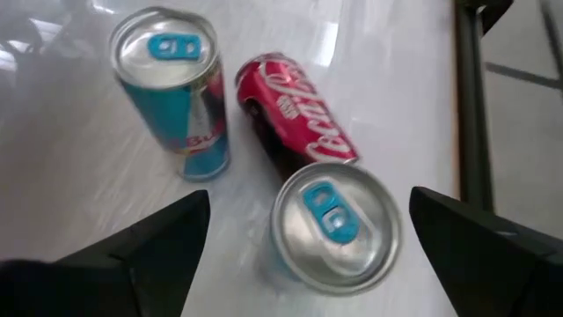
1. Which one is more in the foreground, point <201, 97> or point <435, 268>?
That's point <435, 268>.
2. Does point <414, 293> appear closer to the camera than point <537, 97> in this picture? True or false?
True.
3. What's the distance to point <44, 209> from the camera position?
0.225 m or so.
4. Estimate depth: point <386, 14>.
0.373 m from the camera.
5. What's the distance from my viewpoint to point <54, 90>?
It's 0.270 m away.
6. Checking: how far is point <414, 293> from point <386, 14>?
Straight line: 0.333 m.
